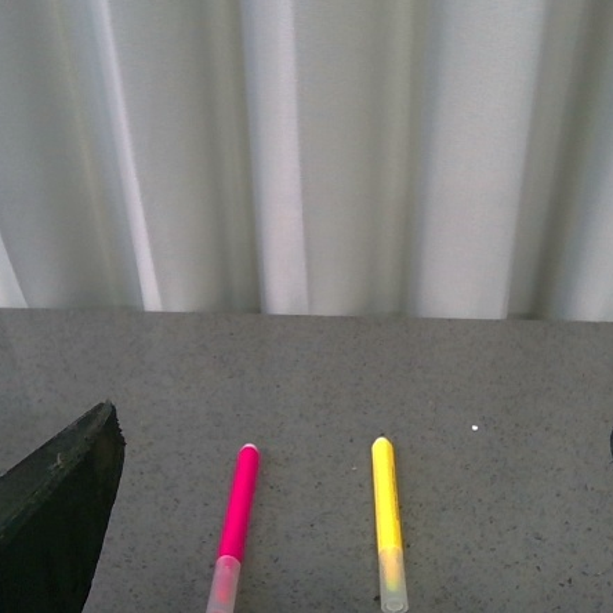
Sweeping a sheet leftward across the whole view, which ends up covered first: the pink pen at pixel (227, 570) or the yellow marker at pixel (394, 588)? Answer: the yellow marker
If the yellow marker at pixel (394, 588) is towed to the right on screen, is it being pulled toward the pink pen at pixel (227, 570)? Answer: no
